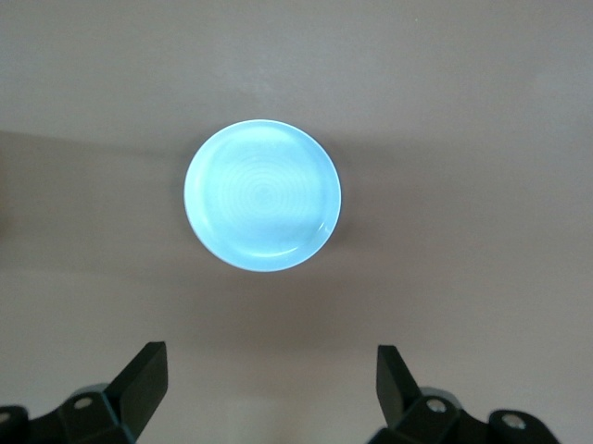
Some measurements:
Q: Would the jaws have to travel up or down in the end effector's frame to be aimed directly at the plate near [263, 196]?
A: Up.
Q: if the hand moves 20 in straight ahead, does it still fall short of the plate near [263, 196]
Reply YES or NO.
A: NO.
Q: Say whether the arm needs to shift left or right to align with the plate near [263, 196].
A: left
